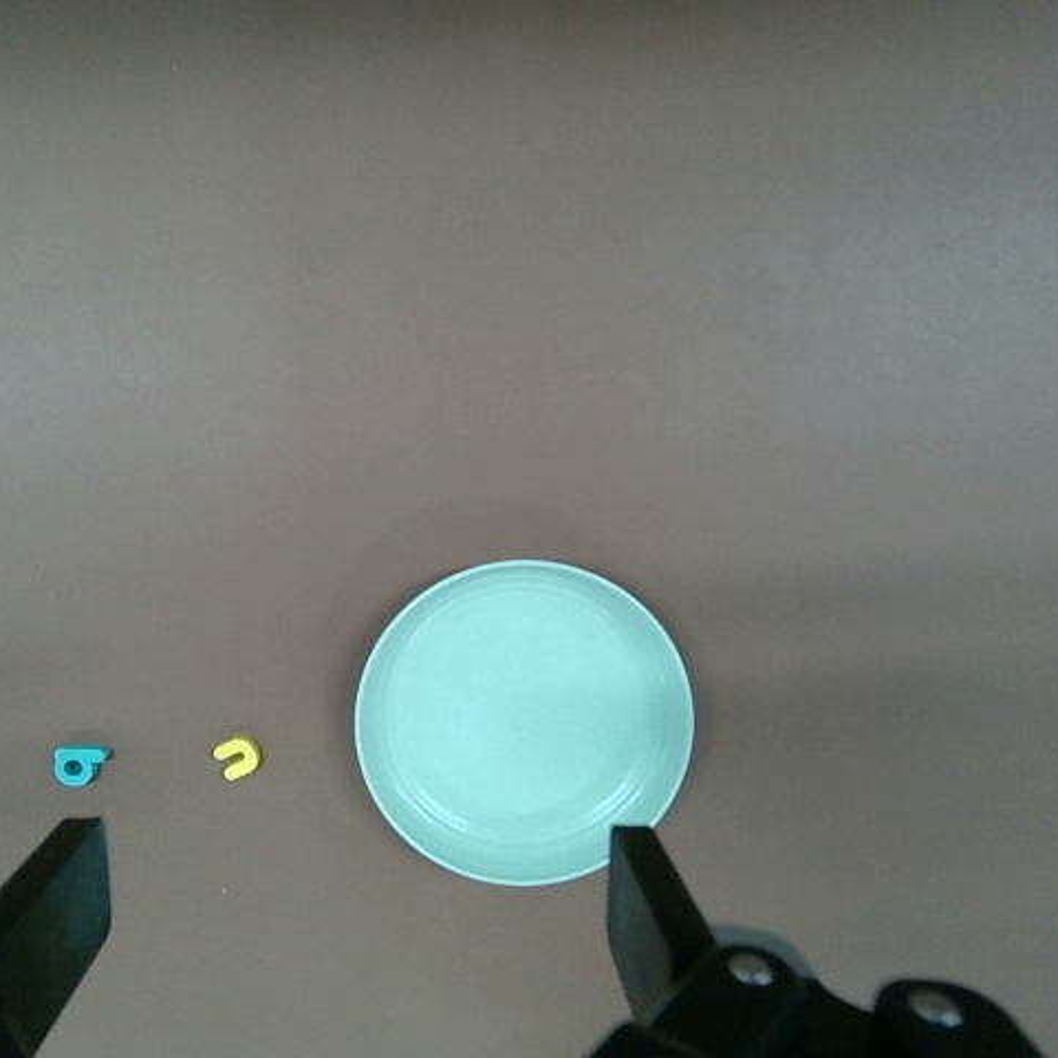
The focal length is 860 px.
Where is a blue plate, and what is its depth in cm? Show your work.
Location: (527, 721)
Opposite edges: (392, 825), (652, 617)
Apparent size = √((652 − 392)² + (825 − 617)²) = 333 px
Physical size ≈ 19.7 cm
Depth = focal length × physical size / apparent size = 860 × 19.7 / 333 = 50.9 cm
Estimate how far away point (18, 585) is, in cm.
52.4
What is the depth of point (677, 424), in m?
0.501
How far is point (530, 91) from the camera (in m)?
0.482
